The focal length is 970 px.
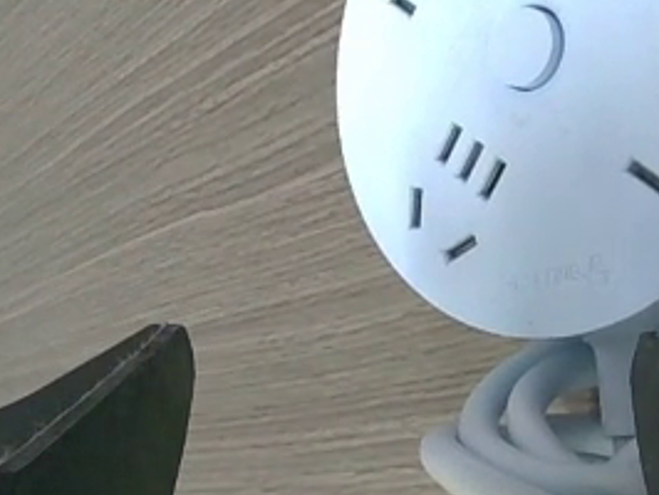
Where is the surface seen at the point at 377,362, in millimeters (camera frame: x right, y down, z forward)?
(13, 29, 247)

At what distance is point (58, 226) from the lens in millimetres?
378

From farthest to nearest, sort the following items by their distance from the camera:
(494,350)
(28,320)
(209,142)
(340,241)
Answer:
1. (28,320)
2. (209,142)
3. (340,241)
4. (494,350)

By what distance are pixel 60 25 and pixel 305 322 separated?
0.170 meters

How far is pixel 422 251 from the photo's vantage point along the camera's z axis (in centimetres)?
18.7

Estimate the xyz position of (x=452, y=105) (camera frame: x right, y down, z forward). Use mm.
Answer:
(23, -27, 179)

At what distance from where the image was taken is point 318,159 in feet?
0.850

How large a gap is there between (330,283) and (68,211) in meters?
0.151

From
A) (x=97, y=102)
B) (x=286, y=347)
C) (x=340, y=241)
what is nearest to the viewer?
(x=340, y=241)

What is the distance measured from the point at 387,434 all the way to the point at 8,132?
0.777 feet

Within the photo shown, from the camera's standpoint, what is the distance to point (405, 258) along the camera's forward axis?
191mm

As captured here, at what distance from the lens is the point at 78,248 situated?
366mm

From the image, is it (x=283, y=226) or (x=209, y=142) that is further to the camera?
(x=209, y=142)

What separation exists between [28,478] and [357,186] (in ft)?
0.391

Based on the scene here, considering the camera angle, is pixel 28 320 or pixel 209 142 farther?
pixel 28 320

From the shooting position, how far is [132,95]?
0.330 meters

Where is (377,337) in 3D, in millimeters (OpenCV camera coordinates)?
(13, 23, 246)

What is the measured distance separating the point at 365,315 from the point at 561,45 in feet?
0.353

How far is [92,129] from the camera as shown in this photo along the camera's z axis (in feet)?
1.156

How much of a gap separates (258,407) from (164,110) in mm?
100

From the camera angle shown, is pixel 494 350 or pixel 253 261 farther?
pixel 253 261

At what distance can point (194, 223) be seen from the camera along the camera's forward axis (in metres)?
0.307

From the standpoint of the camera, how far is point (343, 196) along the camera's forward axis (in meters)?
0.253
